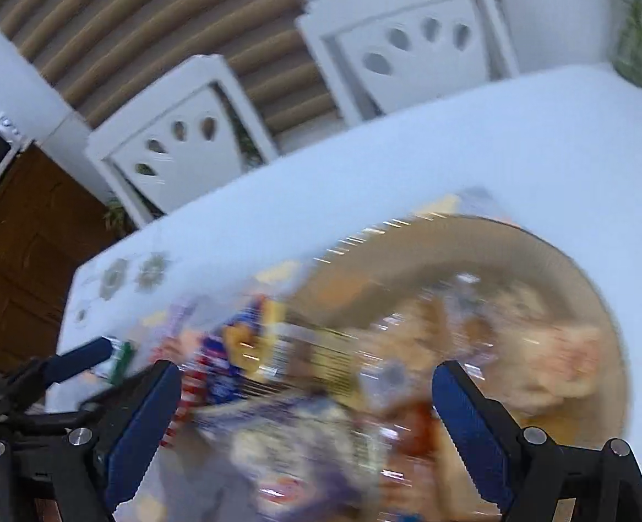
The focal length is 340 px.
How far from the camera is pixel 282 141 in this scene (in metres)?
1.726

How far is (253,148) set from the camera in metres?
0.662

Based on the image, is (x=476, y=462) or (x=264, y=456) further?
(x=264, y=456)

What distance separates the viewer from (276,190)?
0.469 metres

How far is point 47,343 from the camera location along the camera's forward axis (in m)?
1.029

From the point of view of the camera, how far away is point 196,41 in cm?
124.7

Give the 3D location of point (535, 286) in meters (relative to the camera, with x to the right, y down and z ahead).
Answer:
(0.157, 0.017, 0.213)

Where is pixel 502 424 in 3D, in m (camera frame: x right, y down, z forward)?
(0.049, 0.043, 0.074)

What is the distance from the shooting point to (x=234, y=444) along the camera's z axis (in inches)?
7.35

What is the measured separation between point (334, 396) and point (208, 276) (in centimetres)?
27.6

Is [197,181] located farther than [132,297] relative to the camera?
Yes

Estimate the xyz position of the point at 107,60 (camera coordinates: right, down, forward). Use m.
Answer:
(-0.986, -0.960, 1.163)

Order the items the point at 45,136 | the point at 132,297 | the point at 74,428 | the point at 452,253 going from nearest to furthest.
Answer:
the point at 74,428 < the point at 452,253 < the point at 132,297 < the point at 45,136

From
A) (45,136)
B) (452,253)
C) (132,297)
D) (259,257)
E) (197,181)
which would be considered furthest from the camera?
(45,136)

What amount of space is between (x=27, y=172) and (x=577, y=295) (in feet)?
6.150

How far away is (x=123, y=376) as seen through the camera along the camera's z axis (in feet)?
1.258

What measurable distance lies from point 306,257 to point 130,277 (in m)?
0.332

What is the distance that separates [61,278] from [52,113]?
0.890 m

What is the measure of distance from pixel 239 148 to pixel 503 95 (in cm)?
50.1

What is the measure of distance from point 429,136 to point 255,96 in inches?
55.25

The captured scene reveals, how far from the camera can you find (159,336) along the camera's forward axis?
402 mm

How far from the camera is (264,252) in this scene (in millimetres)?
416

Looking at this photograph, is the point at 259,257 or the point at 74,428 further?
the point at 259,257
